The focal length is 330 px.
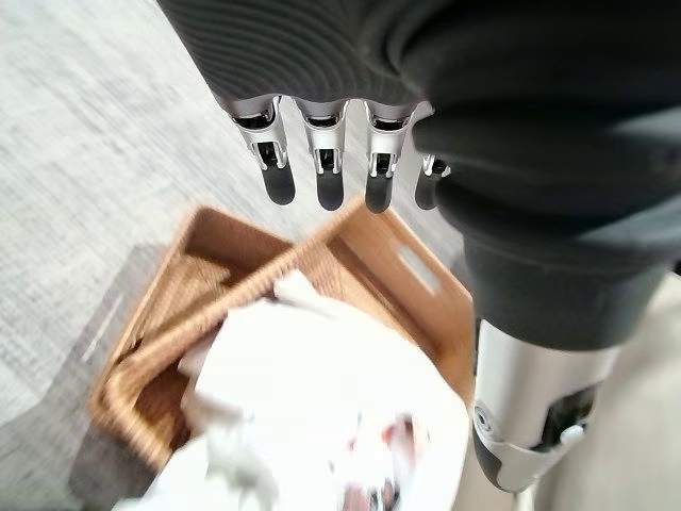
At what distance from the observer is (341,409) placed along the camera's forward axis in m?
0.284

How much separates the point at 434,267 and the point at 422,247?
3.4 centimetres

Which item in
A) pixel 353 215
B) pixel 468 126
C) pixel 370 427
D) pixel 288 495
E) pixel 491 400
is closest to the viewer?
pixel 468 126

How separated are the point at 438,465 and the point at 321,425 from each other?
0.122m

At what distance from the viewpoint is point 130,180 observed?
1.721ft

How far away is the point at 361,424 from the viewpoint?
293 mm

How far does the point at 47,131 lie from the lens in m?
0.493

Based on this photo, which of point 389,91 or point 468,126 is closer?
point 468,126

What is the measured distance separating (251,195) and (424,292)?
377mm

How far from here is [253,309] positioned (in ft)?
1.073

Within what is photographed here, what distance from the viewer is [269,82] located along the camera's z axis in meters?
0.084

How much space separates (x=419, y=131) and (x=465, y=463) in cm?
38.2

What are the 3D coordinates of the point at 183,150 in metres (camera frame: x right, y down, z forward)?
(-0.302, -0.226, 0.601)

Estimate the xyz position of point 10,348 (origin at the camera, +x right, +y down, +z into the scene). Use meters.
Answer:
(-0.386, 0.084, 0.370)

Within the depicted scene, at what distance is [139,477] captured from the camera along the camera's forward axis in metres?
0.379

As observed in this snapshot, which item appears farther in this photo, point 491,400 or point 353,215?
point 353,215

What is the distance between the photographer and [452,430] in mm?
328

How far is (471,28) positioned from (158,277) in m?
0.409

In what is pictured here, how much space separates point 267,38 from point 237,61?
13mm

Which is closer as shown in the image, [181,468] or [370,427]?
[181,468]

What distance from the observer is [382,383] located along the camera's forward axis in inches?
12.52

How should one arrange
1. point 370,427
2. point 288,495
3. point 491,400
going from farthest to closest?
point 370,427 > point 288,495 > point 491,400

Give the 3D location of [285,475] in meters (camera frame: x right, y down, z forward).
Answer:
(-0.042, 0.133, 0.218)
